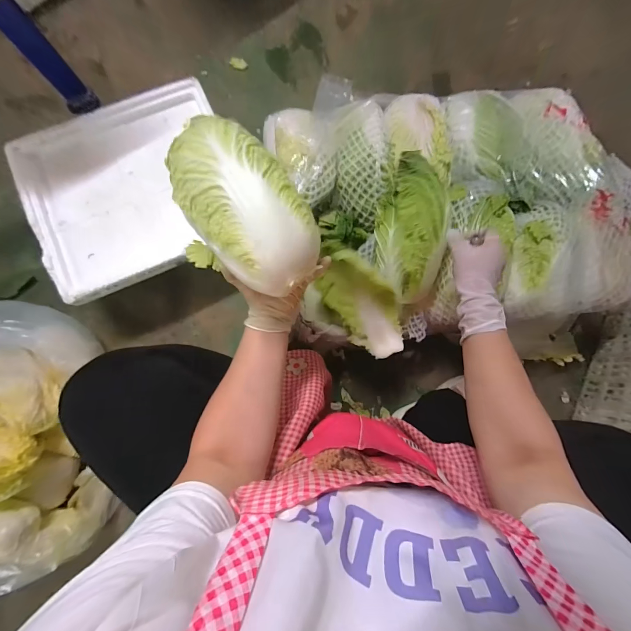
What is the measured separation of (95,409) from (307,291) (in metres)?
0.432

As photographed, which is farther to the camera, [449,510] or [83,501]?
[83,501]

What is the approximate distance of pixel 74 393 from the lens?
35.5cm

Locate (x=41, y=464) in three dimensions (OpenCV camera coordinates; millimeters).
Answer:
(-561, 305, 603)

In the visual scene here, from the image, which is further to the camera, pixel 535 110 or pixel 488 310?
pixel 535 110

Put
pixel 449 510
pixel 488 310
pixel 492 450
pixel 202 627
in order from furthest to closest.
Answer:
pixel 488 310, pixel 492 450, pixel 449 510, pixel 202 627

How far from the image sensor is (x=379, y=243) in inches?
22.91

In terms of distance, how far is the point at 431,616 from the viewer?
0.187 metres

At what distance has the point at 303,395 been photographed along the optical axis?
482 mm

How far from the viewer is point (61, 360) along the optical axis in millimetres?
616

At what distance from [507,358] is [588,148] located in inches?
21.20

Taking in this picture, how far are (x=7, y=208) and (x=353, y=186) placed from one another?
1007 mm

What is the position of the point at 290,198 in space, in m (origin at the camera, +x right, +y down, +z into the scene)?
(-0.027, -0.126, 0.318)

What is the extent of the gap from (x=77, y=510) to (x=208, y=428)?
1.946 ft

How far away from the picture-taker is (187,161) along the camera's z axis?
12.99 inches

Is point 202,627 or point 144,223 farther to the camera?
point 144,223

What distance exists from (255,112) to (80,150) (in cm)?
46.0

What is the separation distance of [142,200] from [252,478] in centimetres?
65.9

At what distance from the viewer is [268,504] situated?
23.0 centimetres

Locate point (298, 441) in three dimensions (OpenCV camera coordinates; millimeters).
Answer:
(-24, 177, 416)

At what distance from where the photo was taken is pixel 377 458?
1.285 feet

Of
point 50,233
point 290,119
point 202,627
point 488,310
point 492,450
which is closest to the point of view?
point 202,627

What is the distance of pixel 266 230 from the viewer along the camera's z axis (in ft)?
1.020
